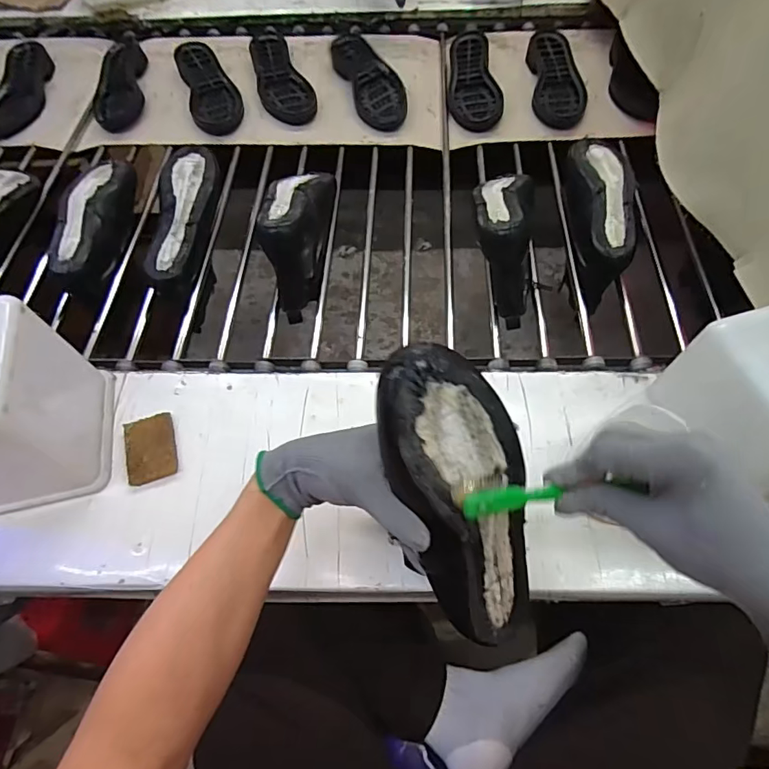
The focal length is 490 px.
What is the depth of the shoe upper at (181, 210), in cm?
69.5
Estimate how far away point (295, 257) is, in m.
0.631
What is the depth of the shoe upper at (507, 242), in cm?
65.1
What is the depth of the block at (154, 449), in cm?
51.5
